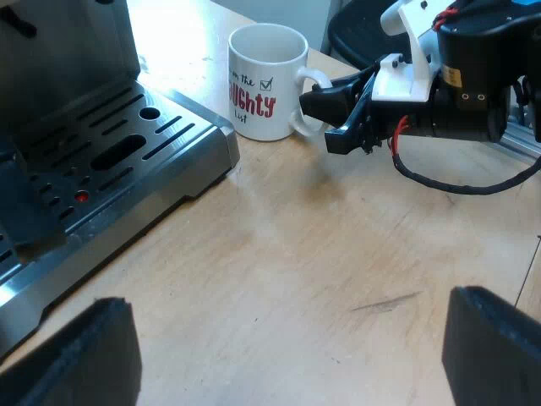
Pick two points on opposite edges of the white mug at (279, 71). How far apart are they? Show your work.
True size ≈ 11.7 cm
Edges: (278, 25), (281, 138)
Size in pixels = √((281 − 278)² + (138 − 25)²) = 113 px
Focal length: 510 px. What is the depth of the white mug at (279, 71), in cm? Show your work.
Depth = focal length × true size / size in pixels = 510 × 11.7 / 113 = 52.8 cm
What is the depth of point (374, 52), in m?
1.06
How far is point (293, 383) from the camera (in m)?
0.38
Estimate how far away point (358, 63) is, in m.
1.04
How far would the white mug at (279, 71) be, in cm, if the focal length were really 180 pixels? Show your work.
Depth = focal length × true size / size in pixels = 180 × 11.7 / 113 = 18.6 cm
